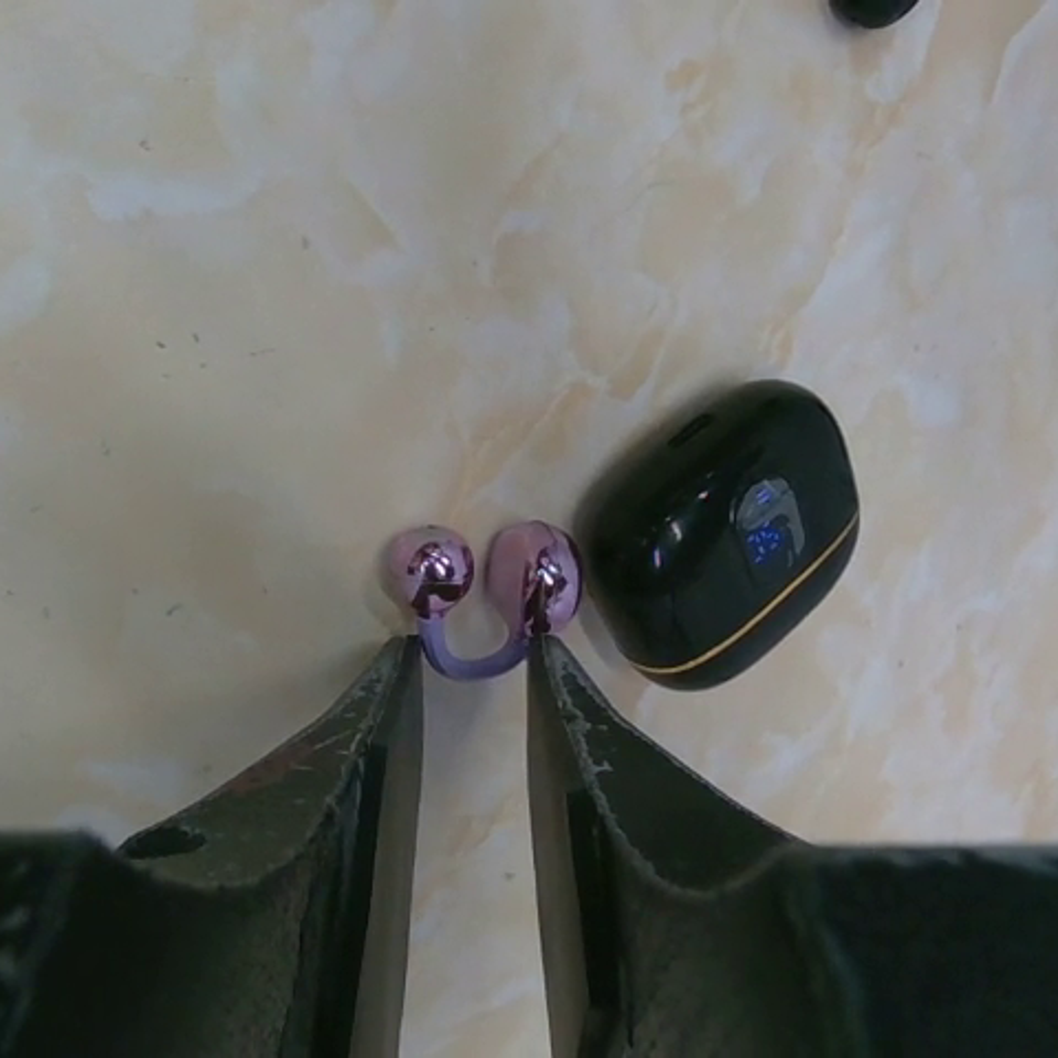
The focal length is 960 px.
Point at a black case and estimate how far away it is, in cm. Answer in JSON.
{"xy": [721, 530], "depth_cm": 15.2}
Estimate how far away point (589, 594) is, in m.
0.170
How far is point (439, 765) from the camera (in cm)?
16.3
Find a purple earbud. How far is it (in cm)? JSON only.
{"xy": [439, 567], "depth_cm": 14.5}
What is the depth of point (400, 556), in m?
0.144
